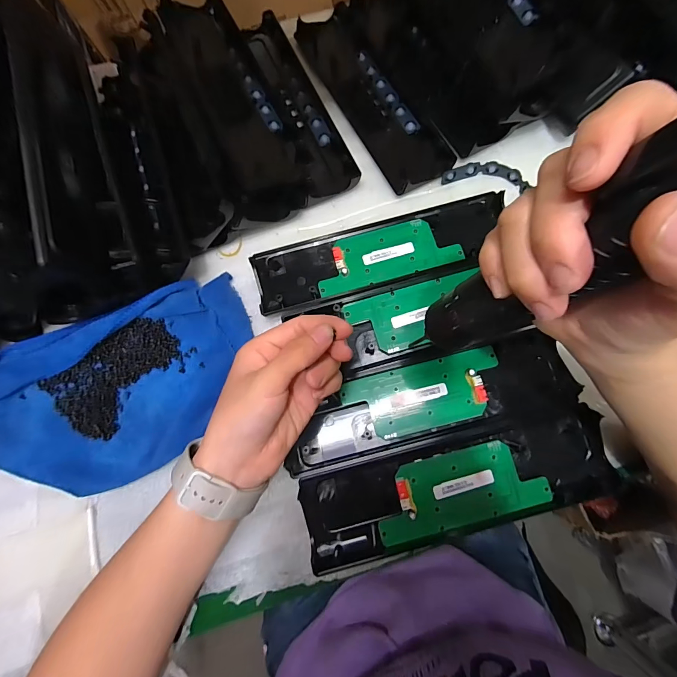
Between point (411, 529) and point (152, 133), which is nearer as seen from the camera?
point (411, 529)

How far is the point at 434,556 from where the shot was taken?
0.398m

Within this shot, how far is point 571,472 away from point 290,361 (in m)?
0.244

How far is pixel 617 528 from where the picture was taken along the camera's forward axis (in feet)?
2.606

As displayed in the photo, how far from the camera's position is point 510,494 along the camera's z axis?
10.98 inches

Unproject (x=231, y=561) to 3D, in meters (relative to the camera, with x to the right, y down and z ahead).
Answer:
(-0.083, 0.177, 0.298)

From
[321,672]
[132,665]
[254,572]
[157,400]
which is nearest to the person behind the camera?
[132,665]

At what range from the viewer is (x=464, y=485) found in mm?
283

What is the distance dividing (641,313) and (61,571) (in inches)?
16.55

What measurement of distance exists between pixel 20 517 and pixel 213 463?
8.21 inches

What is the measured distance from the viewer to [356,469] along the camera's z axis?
299 mm

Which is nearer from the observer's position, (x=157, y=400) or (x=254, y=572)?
(x=254, y=572)

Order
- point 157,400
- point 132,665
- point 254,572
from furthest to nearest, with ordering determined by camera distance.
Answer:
point 157,400 → point 254,572 → point 132,665

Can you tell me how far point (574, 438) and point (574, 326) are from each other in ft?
0.585

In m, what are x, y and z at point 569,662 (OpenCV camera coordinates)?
(0.160, 0.222, 0.244)

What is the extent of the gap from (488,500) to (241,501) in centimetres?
18.6

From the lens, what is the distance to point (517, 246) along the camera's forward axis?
0.136m

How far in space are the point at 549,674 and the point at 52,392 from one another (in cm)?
43.8

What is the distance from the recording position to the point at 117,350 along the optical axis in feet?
1.105

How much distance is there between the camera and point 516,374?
0.301 m

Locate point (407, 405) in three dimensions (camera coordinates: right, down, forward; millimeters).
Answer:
(59, 56, 301)

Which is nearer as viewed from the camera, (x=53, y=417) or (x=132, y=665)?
(x=132, y=665)

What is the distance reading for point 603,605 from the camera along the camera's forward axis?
2.963 feet
